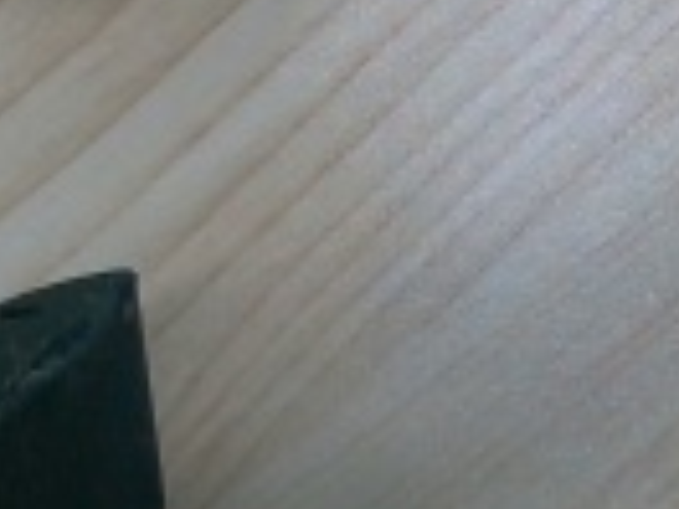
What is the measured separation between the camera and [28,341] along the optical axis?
0.085m

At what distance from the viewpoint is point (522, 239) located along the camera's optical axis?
0.371ft

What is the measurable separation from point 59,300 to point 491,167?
0.047 m

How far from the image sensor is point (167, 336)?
11.2cm

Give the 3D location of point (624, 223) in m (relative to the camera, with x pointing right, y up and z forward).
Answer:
(0.029, 0.003, 0.113)

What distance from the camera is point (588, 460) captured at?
0.101 m

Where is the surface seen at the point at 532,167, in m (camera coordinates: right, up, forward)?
(0.021, 0.009, 0.117)

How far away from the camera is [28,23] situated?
0.133 metres

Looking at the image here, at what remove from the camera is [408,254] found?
0.113m

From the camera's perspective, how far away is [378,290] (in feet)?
0.367

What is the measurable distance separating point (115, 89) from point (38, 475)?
59 mm

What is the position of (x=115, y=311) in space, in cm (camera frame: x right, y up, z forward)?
(-1.7, -0.5, 9.1)

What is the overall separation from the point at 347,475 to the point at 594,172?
41 millimetres

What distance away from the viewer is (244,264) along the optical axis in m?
0.115

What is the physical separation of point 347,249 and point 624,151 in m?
0.031

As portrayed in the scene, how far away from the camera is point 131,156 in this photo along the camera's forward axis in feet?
0.403

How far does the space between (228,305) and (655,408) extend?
4.3 centimetres

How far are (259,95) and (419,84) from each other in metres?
0.017
